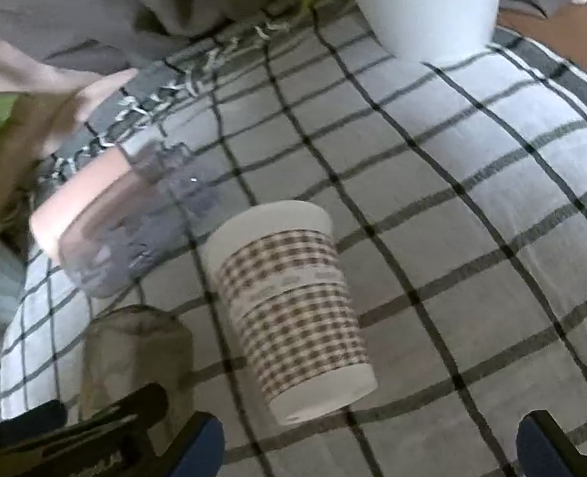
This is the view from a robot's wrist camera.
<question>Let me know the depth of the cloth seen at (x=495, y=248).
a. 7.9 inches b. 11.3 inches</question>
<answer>a.</answer>
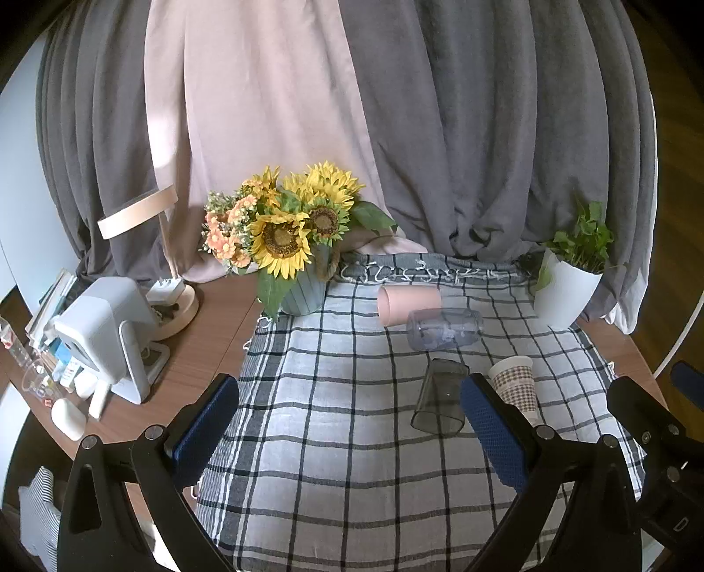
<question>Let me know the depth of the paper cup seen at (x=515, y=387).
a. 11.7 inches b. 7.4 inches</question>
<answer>a.</answer>
